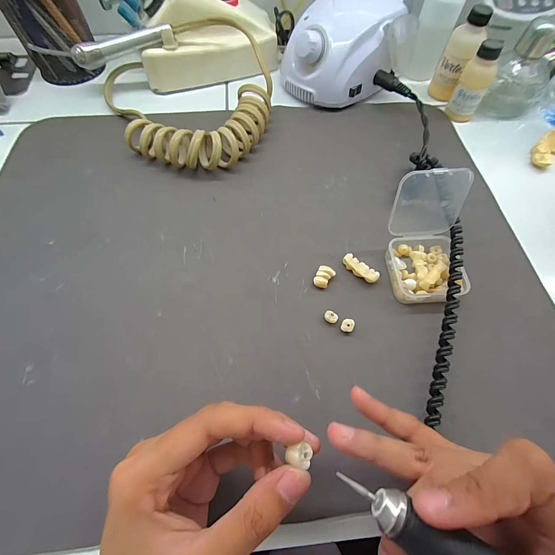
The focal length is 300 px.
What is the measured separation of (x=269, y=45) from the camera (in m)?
0.372

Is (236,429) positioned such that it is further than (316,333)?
No

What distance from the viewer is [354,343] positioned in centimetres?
23.0

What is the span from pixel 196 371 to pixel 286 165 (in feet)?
0.724

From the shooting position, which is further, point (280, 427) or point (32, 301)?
point (32, 301)

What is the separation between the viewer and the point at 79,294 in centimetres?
24.4

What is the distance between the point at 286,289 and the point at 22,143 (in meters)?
0.326

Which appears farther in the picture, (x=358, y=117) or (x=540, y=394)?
(x=358, y=117)

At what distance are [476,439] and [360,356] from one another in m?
0.090

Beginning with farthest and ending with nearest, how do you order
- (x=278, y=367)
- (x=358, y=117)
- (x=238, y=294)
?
(x=358, y=117), (x=238, y=294), (x=278, y=367)

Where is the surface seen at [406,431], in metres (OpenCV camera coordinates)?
(0.068, 0.082, 0.158)

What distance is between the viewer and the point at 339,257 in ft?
0.867

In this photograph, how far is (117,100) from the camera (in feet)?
1.187

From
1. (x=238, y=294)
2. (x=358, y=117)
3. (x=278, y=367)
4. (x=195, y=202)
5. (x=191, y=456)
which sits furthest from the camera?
(x=358, y=117)

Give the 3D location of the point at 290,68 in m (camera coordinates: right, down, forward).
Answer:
(0.016, -0.243, 0.353)

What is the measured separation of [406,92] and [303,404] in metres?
0.345

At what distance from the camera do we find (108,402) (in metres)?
0.208

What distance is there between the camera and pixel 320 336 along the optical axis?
0.752 ft

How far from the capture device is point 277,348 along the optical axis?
22.5 cm

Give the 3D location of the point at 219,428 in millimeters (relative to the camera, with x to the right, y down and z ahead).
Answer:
(-26, 68, 134)

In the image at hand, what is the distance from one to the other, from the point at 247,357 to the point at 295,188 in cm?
17.2

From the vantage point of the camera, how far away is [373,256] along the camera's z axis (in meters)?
0.265

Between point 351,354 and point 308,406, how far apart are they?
0.167 feet
